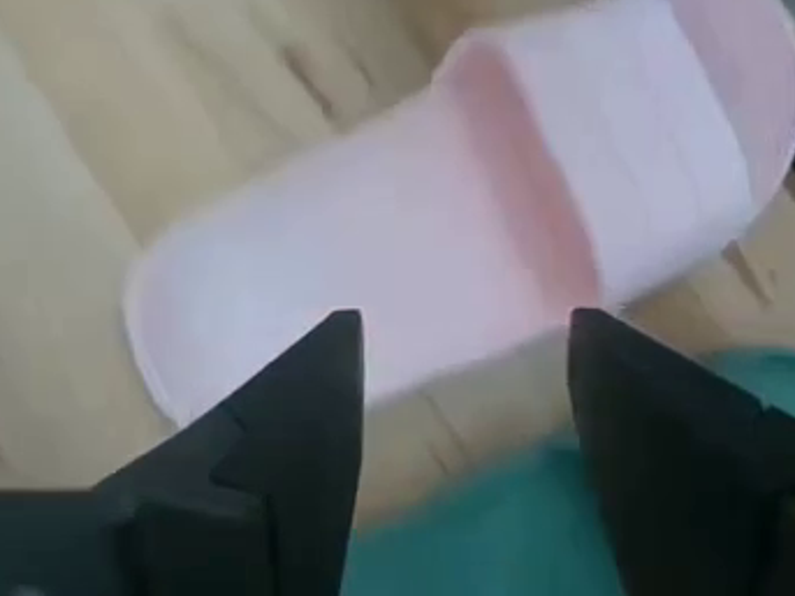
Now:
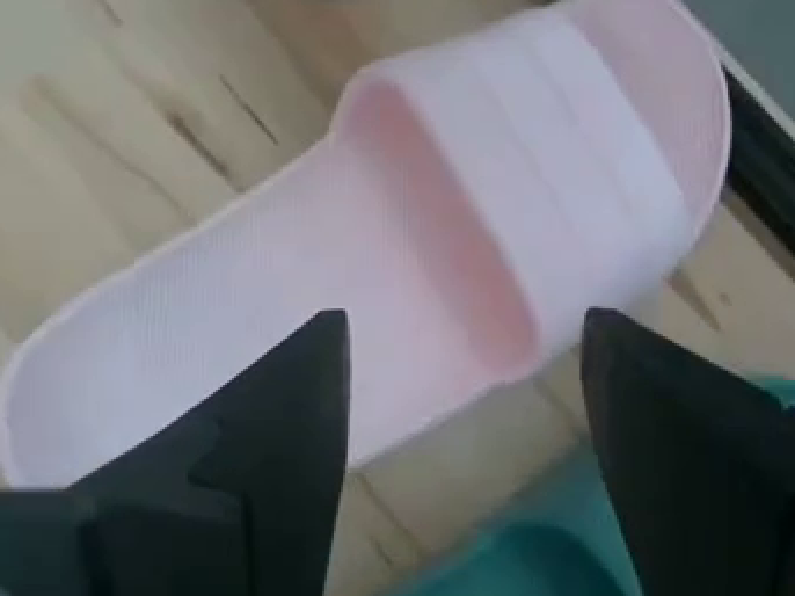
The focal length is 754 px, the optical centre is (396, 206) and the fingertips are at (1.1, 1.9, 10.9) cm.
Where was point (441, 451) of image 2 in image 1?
[500, 374]
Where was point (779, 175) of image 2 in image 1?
out of view
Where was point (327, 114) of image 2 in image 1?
[429, 67]
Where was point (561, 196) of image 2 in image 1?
[636, 167]
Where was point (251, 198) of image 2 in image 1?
[351, 140]
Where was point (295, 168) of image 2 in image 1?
[393, 115]
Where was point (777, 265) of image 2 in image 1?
out of view
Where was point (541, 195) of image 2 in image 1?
[618, 164]
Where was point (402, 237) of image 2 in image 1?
[484, 188]
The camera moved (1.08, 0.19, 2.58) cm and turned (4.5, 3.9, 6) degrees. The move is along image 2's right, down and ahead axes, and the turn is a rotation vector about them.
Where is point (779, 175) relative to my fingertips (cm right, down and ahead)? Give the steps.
Same point in image 1: out of view, so can't triangulate
Depth by eye ~ 27.6 cm
Right of the camera ~ 14.2 cm
Down from the camera ~ -1.2 cm
Offset = (right, down, depth) - fingertips = (14.2, -1.2, 27.6) - (1.1, 1.9, 10.9) = (13.1, -3.1, 16.7) cm
Is that point where the fingertips would close? no
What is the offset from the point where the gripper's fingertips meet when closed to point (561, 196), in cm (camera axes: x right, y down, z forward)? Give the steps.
Same point in image 1: (636, 167)
Lens distortion: small
With the camera's turn undone = (636, 167) rotated by (-4.5, -3.9, -6) degrees = (578, 205)
Parallax in x = 578 - 561 = 17 px
Pixels from centre = 578 - 396 = 182 px
Depth = (focal length * move right - pixels from centre * move ahead) / parallax = (754 * 1.08 - 182 * 2.58) / 17 = (814.32 - 469.56) / 17 = 344.76 / 17 = 20.3 cm
Right of the camera = (x - centre x) * depth / focal length = (561 - 396) * 20.3 / 754 = 4.4 cm
Down from the camera = (y - centre y) * depth / focal length = (196 - 206) * 20.3 / 754 = -0.3 cm
Offset = (right, down, depth) - fingertips = (4.4, -0.3, 20.3) - (1.1, 1.9, 10.9) = (3.3, -2.2, 9.4) cm
Is that point where the fingertips would close? no
